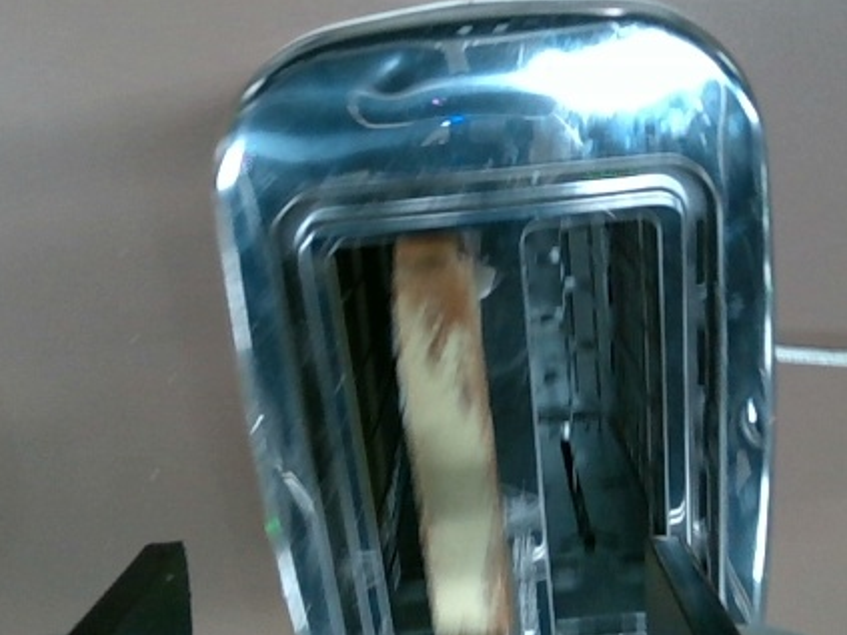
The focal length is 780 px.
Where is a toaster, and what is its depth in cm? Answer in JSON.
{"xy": [533, 167], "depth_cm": 19.8}
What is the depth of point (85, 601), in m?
0.457
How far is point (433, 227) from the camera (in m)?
0.205
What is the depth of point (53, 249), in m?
0.395
